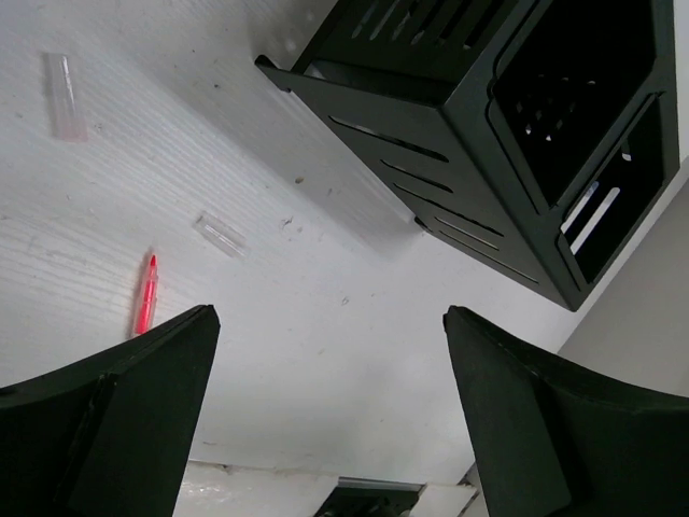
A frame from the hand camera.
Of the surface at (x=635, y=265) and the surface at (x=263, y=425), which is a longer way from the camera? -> The surface at (x=635, y=265).
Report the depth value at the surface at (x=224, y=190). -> 22.7 centimeters.
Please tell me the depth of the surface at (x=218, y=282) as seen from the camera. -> 25.1 centimeters.
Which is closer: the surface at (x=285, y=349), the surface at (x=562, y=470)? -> The surface at (x=562, y=470).
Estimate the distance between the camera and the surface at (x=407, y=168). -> 20.2 centimeters.
